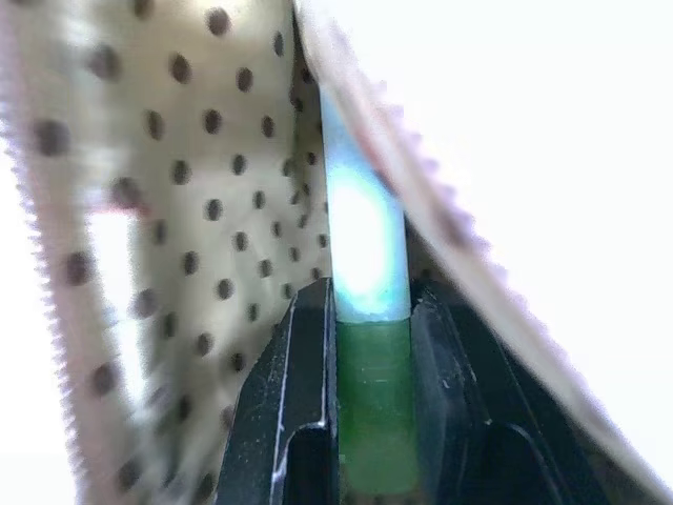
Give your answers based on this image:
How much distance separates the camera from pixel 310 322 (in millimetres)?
75

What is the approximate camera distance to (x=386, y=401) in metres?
0.08

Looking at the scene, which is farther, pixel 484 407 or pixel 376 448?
pixel 376 448

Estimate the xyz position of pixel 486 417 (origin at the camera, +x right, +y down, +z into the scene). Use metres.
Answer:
(0.022, 0.023, 0.058)

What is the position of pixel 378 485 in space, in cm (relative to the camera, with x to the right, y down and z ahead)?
(1.0, 4.9, 8.6)

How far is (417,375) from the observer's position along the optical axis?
77 millimetres

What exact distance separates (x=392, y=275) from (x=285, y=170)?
0.03 meters

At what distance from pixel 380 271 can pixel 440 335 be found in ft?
0.06

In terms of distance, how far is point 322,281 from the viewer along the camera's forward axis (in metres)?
0.09

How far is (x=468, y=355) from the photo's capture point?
0.07m

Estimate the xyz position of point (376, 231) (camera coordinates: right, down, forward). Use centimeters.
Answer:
(1.0, -0.4, 8.6)

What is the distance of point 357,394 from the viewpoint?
84mm

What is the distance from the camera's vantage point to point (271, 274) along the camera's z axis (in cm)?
9.3

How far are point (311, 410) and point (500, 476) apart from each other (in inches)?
1.14

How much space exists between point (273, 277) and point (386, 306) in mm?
26

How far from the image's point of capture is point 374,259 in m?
0.09

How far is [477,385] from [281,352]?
0.03 metres

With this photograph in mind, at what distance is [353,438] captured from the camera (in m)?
0.09

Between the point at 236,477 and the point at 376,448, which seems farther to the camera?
the point at 376,448

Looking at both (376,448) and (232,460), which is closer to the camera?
(232,460)

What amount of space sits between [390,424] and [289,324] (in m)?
0.03
